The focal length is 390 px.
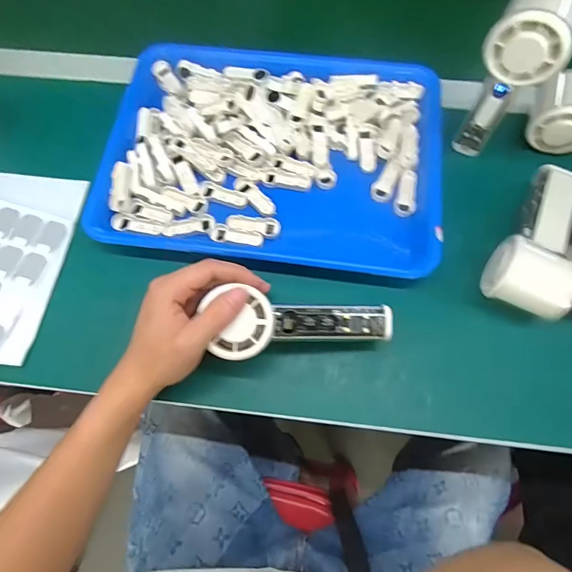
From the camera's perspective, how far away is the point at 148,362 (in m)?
0.29

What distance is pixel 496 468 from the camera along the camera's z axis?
51.7 cm

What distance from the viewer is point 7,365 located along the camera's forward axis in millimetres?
352

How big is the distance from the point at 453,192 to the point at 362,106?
0.14 m

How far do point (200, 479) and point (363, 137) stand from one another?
43.9 cm

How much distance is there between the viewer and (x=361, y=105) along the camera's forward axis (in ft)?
1.37

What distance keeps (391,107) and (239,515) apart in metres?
0.50

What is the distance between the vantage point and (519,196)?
417 mm

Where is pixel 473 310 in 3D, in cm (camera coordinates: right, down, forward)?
(17.7, 2.3, 37.2)

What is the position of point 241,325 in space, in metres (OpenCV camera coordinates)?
(-0.033, 0.030, 0.298)

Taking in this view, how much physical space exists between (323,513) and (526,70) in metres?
0.59

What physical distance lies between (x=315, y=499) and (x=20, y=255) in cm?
51.5

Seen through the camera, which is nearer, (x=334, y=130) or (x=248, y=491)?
(x=334, y=130)

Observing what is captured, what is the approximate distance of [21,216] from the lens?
0.40 m

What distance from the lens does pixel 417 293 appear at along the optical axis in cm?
38.2

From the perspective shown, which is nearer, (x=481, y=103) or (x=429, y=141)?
(x=481, y=103)

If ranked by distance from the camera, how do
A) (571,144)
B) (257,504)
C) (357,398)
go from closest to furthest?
(357,398) < (571,144) < (257,504)

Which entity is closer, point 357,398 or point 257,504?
point 357,398

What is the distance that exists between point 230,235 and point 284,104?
0.16m

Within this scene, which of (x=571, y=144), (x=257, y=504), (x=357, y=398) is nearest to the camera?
(x=357, y=398)

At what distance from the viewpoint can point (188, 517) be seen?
45.1 centimetres

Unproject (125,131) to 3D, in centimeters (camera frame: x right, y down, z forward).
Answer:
(-17.0, -16.3, 41.4)

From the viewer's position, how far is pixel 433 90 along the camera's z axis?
0.42 meters
